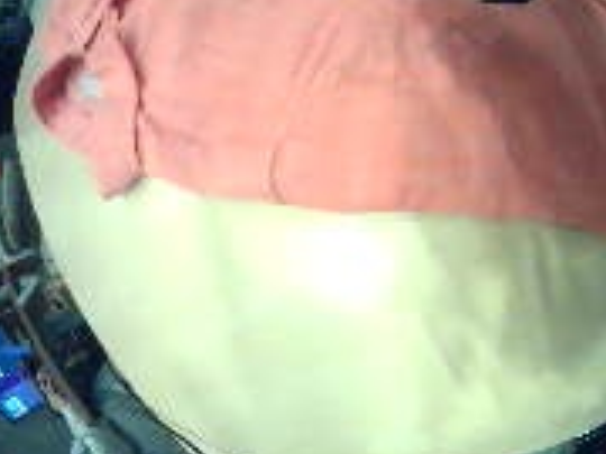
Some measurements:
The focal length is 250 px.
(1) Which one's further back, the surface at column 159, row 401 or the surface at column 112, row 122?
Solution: the surface at column 159, row 401
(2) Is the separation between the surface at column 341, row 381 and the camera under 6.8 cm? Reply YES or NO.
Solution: NO
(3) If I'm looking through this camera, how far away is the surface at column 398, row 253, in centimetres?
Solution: 10.3 cm
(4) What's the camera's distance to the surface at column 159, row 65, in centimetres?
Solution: 12.6 cm
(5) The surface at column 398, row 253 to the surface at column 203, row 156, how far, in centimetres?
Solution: 10.6 cm
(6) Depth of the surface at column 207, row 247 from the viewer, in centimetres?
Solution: 14.4 cm
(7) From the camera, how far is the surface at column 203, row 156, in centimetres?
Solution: 12.6 cm
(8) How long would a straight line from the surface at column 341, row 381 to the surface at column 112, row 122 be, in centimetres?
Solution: 22.4 cm
